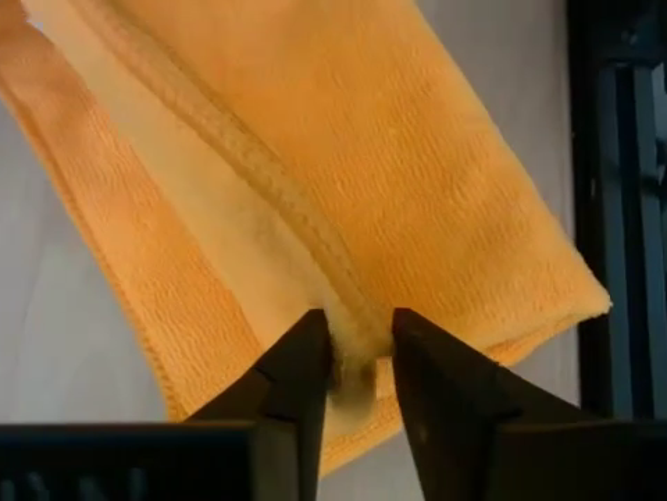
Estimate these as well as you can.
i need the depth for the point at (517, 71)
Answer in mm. 170 mm
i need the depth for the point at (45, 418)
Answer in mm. 143 mm
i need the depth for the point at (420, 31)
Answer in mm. 150 mm
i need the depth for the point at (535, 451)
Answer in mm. 48 mm
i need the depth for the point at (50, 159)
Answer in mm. 152 mm
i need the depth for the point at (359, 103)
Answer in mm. 149 mm
